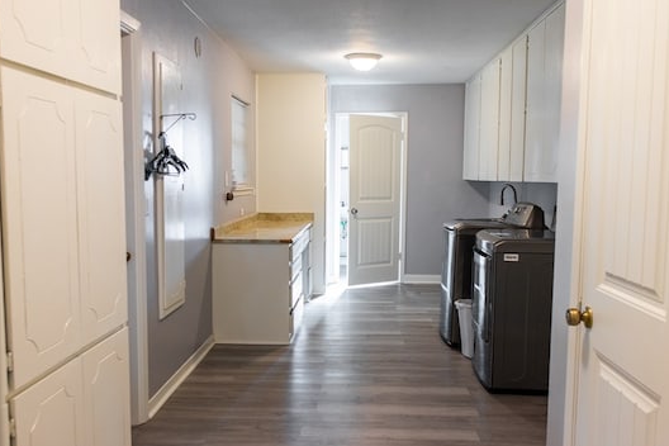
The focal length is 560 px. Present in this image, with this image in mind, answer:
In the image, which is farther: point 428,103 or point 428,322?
point 428,103

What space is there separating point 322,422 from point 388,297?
10.7ft

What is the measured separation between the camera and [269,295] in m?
4.41

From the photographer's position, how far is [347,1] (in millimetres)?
3470

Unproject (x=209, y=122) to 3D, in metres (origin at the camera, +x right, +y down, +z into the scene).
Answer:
(-0.94, -0.75, 4.21)

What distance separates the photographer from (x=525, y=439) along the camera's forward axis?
2.88m

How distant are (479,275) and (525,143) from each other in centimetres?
108

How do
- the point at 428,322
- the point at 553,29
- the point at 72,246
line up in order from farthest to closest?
the point at 428,322
the point at 553,29
the point at 72,246

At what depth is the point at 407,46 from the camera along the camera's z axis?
15.3ft

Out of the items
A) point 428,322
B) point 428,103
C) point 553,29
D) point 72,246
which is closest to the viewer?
point 72,246

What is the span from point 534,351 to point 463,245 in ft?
3.49

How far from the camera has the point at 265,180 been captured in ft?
19.9

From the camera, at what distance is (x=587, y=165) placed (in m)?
1.59

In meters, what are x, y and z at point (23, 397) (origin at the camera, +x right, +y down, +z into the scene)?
(-0.72, 0.40, 1.29)

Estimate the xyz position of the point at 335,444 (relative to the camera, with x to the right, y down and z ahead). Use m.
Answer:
(0.00, 1.11, 2.80)

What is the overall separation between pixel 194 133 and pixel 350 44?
158cm

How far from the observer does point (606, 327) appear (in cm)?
145

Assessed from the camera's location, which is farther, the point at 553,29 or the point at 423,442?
the point at 553,29

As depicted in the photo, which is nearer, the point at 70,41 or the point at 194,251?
the point at 70,41

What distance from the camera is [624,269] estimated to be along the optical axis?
1356 mm

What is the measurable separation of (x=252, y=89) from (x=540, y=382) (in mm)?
3977

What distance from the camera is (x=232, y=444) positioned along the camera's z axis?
279 cm

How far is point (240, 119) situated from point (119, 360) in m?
3.94
